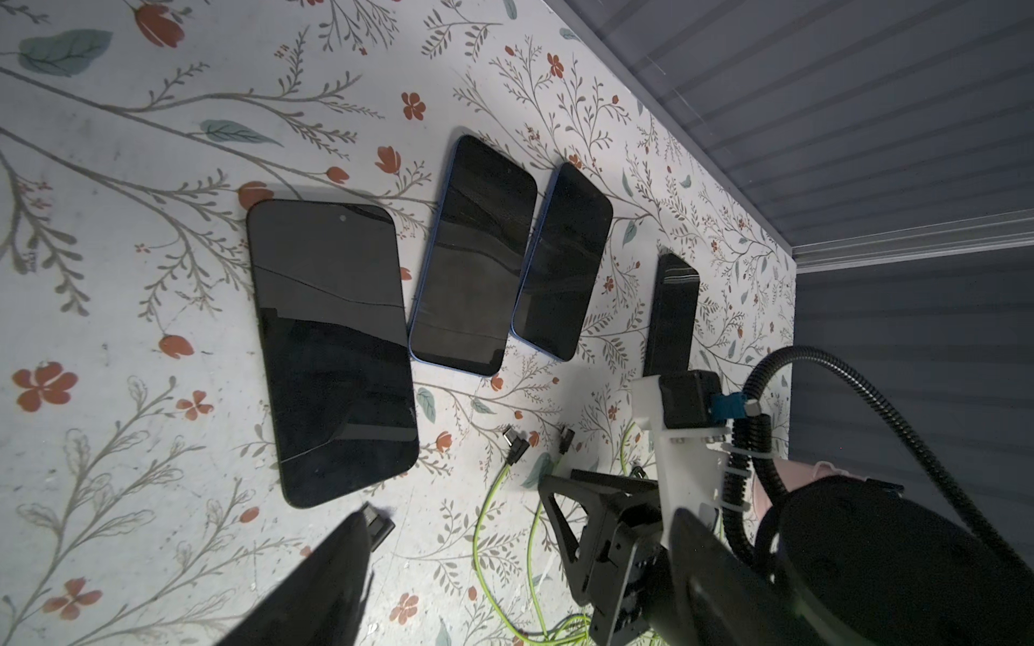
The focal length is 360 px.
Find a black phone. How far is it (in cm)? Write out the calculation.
Pixel: (325, 250)
Opposite edges: (318, 203), (352, 491)
Apparent size = √((352 - 318)² + (491 - 203)²) = 290 px
Actual size ≈ 14.5 cm
Distance = focal length × actual size / apparent size = 360 × 14.5 / 290 = 18.0 cm
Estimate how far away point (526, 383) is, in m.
0.280
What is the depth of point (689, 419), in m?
0.196
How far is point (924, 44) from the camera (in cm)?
32.6
